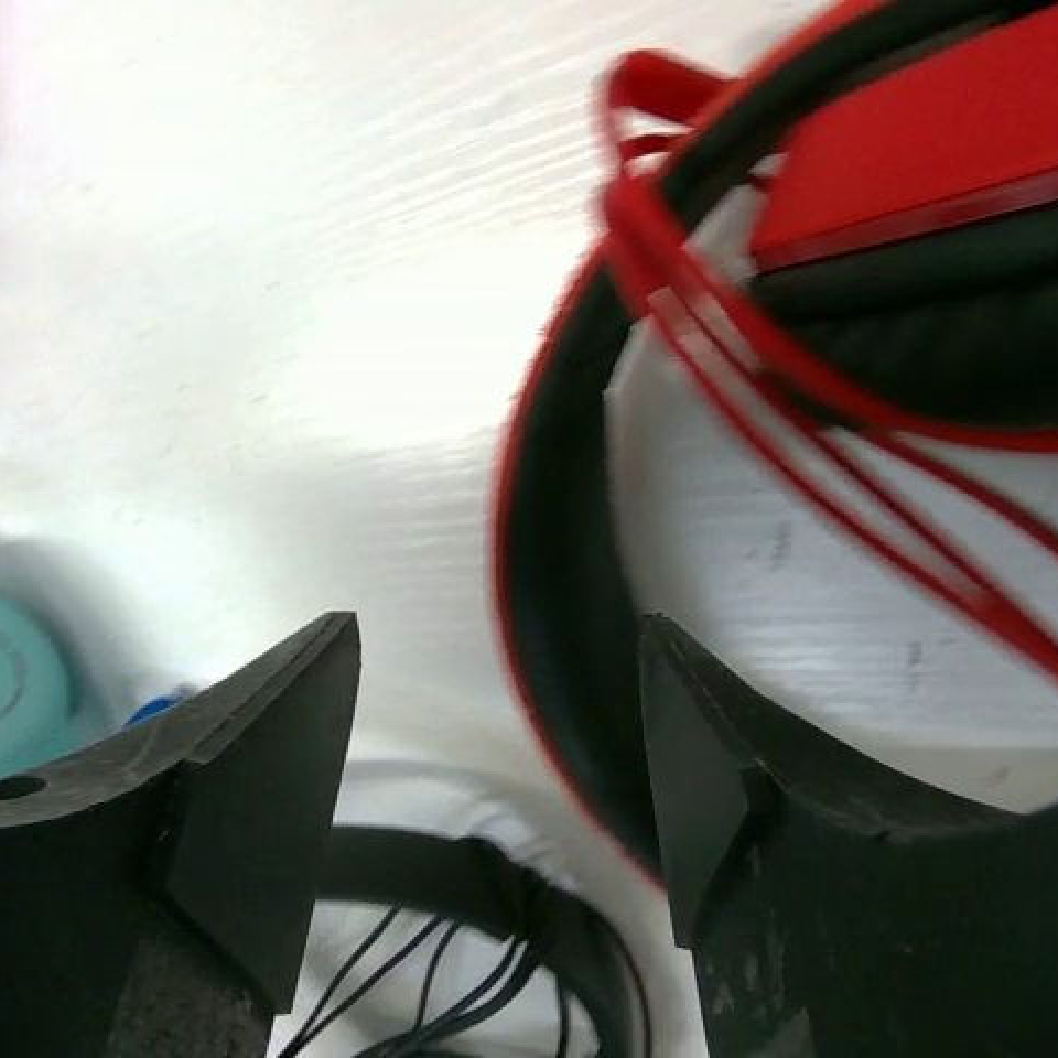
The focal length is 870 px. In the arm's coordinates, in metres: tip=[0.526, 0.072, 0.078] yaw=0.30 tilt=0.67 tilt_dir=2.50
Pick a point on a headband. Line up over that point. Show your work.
Headband: pixel (565, 552)
Spot straight below the gripper: (546, 587)
Offset right in the picture: about 0.001 m
Offset up in the picture: about 0.005 m
Picture right, in the arm's axes = (cos(yaw), sin(yaw)) = (cos(0.30), sin(0.30)) = (0.955, 0.296)
Picture up, in the arm's axes = (-sin(yaw), cos(yaw)) = (-0.296, 0.955)
Move = offset right * picture right + offset up * picture up = 0.001 * (0.955, 0.296) + 0.005 * (-0.296, 0.955) = (-0.001, 0.005) m
New position = tip + move = (0.526, 0.072) + (-0.001, 0.005) = (0.525, 0.077) m
Length of the move = sqrt((-0.001)^2 + 0.005^2) = 0.005 m
Already lined up (within 0.02 m)? 0.005 < 0.02, so yes
